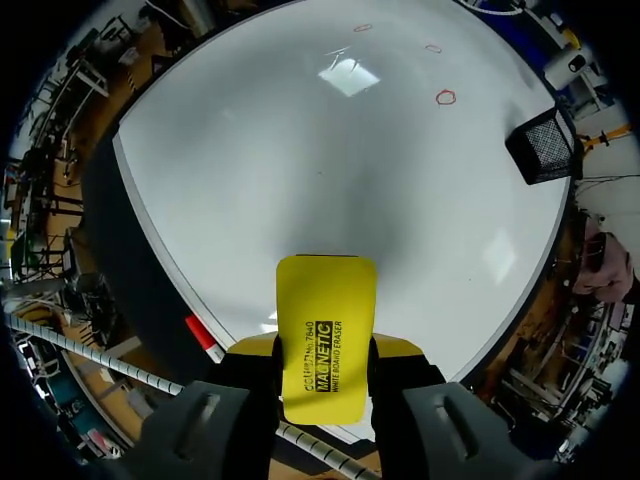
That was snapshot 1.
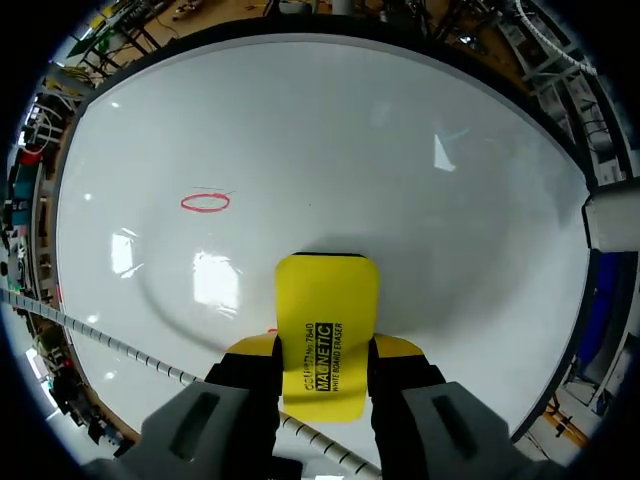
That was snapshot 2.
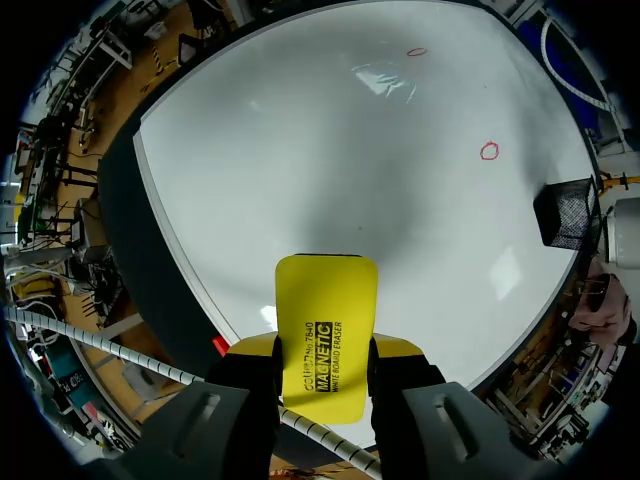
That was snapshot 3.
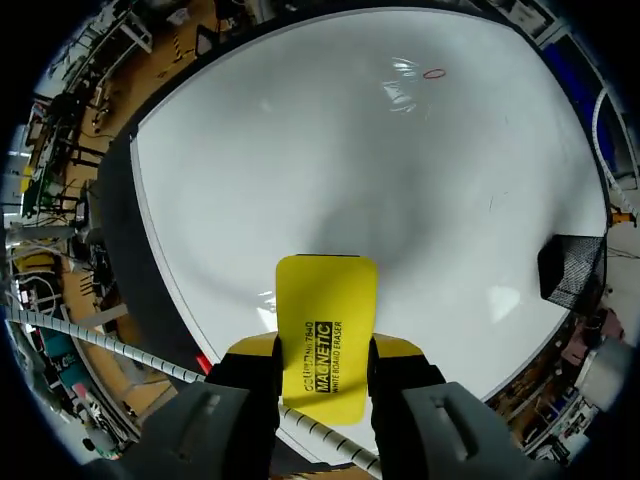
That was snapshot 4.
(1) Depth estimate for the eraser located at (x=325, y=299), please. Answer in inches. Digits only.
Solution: 3.6
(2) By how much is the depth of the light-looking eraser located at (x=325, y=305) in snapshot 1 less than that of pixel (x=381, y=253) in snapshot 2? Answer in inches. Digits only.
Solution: 1.2
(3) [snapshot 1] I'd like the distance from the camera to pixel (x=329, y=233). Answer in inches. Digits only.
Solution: 6.8
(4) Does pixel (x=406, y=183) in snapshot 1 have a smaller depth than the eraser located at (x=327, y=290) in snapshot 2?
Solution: nope
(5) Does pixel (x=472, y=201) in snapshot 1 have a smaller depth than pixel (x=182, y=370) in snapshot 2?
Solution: nope
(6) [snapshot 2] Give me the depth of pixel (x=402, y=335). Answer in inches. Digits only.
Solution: 4.9
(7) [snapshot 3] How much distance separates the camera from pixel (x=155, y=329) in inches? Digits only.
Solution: 7.7
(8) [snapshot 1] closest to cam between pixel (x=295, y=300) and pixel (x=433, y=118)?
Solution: pixel (x=295, y=300)
